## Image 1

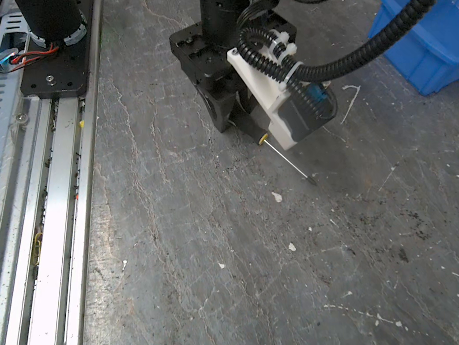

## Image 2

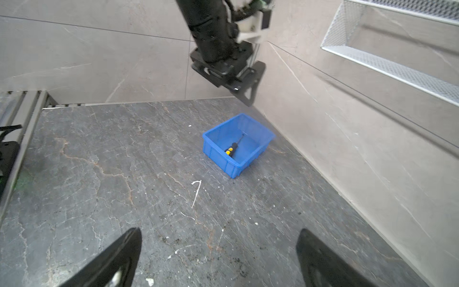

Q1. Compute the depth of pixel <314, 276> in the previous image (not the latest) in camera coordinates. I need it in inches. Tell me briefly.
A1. 10.9 inches from the camera.

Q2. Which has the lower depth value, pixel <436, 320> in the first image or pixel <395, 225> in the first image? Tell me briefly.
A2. pixel <436, 320> in the first image

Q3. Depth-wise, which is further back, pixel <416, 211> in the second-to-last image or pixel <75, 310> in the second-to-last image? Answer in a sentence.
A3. The farther one is pixel <416, 211> in the second-to-last image.

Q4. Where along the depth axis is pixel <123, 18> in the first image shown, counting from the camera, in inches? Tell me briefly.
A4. Somewhere near 17.1 inches.

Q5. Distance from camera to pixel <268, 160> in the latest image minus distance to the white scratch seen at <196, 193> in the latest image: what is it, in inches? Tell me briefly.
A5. 5.1 inches more distance.

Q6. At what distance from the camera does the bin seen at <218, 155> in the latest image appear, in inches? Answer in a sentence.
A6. It's 16.0 inches away.

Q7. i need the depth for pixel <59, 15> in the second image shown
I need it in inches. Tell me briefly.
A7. Depth: 16.4 inches.

